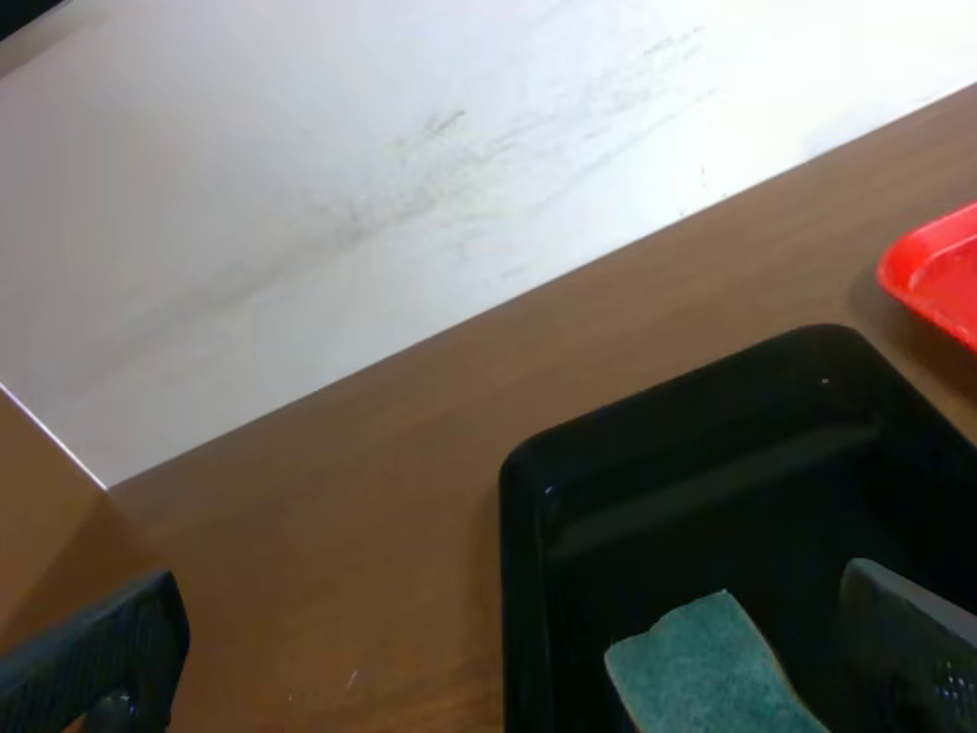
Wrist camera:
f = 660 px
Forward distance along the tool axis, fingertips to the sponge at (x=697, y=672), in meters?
Around 0.086 m forward.
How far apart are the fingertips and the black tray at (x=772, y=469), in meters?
I estimate 0.253 m.
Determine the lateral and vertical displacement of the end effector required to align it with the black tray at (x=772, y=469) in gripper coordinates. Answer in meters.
To line the gripper up with the black tray at (x=772, y=469) in its own frame, it should move 0.123 m to the right and 0.110 m down.
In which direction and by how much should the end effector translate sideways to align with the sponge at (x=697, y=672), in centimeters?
For the sponge at (x=697, y=672): 6.3 cm to the right.
